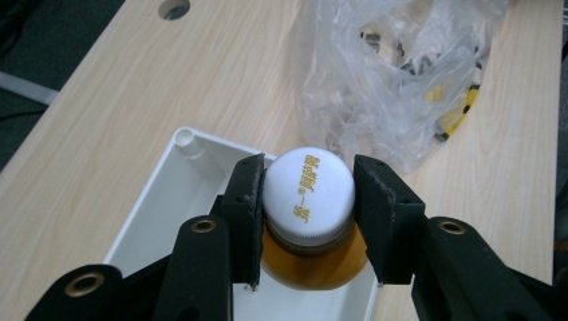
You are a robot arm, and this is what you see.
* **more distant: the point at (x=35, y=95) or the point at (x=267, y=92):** The point at (x=35, y=95)
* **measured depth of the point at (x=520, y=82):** 13.5 inches
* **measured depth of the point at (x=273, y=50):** 15.3 inches
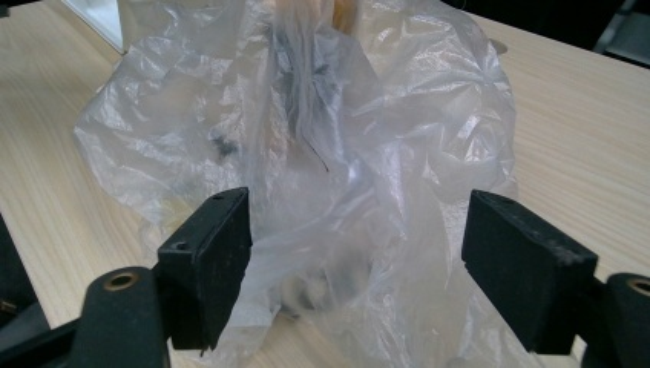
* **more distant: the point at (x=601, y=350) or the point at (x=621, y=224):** The point at (x=621, y=224)
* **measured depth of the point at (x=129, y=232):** 9.1 inches
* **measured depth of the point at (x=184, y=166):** 8.0 inches
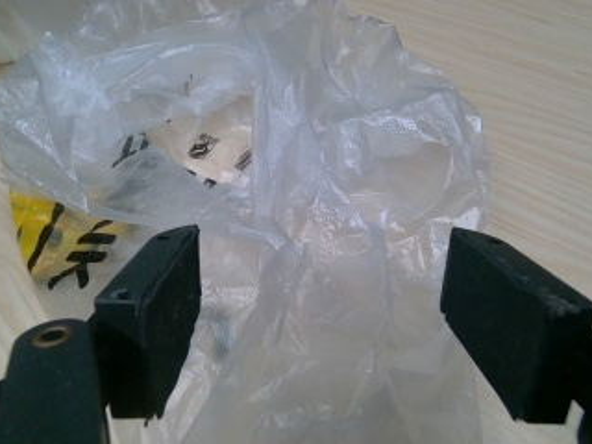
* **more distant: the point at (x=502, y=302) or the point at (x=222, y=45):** The point at (x=222, y=45)
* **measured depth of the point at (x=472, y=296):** 3.3 inches
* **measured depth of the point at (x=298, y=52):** 8.4 inches
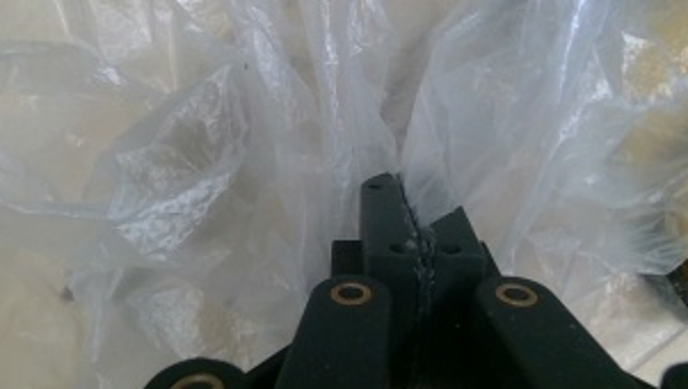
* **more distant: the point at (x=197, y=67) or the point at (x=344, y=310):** The point at (x=197, y=67)
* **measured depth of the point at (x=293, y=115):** 5.1 inches
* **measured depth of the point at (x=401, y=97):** 5.3 inches
